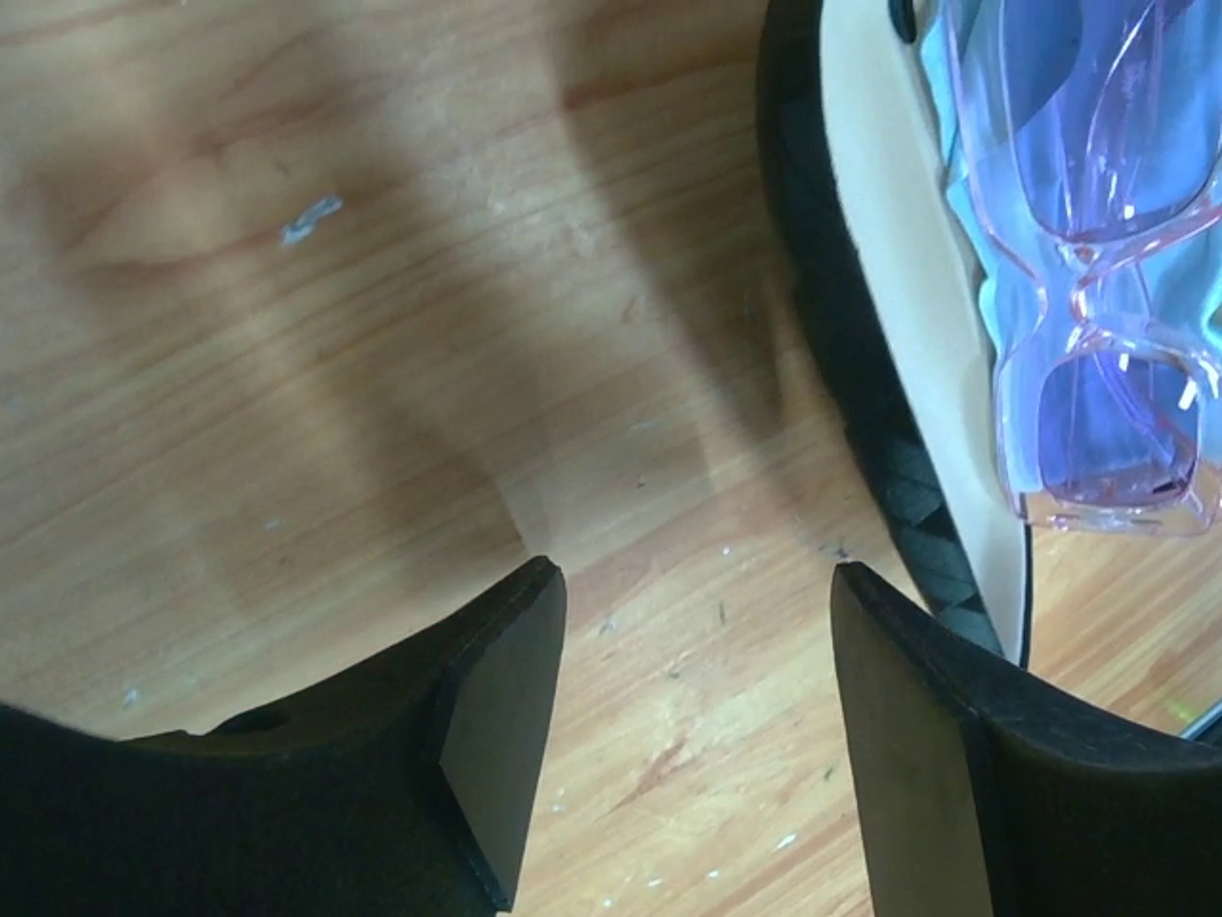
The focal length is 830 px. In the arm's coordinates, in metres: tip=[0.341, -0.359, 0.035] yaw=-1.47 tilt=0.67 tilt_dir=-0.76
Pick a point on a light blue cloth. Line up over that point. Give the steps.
Light blue cloth: pixel (1186, 272)
Where the gripper would land: (641, 518)
Error right in the picture ≈ 0.101 m
Error up in the picture ≈ 0.047 m
Picture right, in the arm's axes = (cos(yaw), sin(yaw)) = (cos(-1.47), sin(-1.47)) = (0.101, -0.995)
Picture up, in the arm's axes = (-sin(yaw), cos(yaw)) = (0.995, 0.101)
Move = error right × picture right + error up × picture up = 0.101 × (0.101, -0.995) + 0.047 × (0.995, 0.101) = (0.057, -0.096) m
Target = tip + move = (0.341, -0.359) + (0.057, -0.096) = (0.398, -0.455) m
Distance to move = √(0.057² + (-0.096)²) = 0.112 m
Lined up before the move (within 0.02 m)? 0.112 ≥ 0.02, so no
